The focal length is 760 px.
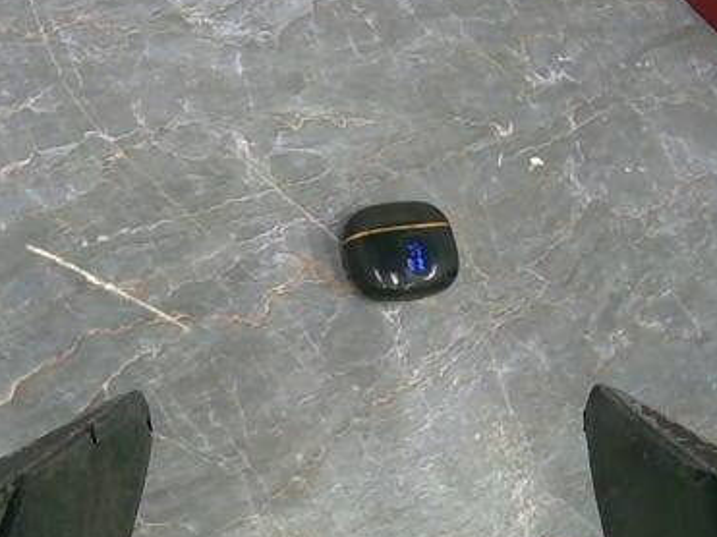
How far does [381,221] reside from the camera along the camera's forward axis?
33.4cm

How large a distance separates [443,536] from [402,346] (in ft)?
0.28

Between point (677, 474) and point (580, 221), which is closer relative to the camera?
point (677, 474)

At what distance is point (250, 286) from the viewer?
0.33 m

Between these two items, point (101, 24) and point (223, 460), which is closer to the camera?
point (223, 460)

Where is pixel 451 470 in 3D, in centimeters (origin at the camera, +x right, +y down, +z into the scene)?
(4.2, 9.0, 33.3)

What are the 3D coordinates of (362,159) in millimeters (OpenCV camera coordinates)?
(2, -52, 368)

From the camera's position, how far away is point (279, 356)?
320 mm

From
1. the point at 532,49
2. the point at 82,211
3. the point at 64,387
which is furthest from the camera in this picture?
the point at 532,49

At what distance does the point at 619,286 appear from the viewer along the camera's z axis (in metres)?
0.41

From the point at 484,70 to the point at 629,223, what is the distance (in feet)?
0.38

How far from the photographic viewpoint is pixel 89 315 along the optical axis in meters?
0.30

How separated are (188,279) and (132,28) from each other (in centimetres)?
11.8

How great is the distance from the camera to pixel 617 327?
1.299ft

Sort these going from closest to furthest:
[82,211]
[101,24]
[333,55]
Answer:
[82,211]
[101,24]
[333,55]

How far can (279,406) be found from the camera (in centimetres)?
31.3

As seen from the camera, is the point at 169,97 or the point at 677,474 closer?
the point at 677,474

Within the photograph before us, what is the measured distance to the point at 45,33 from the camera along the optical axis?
1.071 ft

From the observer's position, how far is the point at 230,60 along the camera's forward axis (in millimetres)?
357

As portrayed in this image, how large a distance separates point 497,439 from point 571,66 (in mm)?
227

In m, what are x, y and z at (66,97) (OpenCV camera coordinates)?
(-0.121, -0.071, 0.321)

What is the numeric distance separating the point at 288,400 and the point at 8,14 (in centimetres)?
19.9
